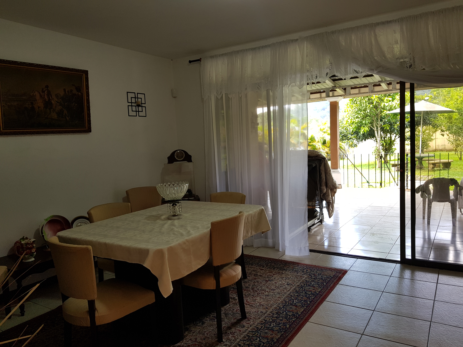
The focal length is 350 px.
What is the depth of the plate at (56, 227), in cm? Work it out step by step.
Opposite edges: (40, 234), (68, 220)
Actual span: about 32.0 cm
Span in pixels = sqrt((68 - 40)^2 + (234 - 220)^2) = 31 px
Depth = focal length * actual span / span in pixels = 350 * 32.0 / 31 = 361.3 cm
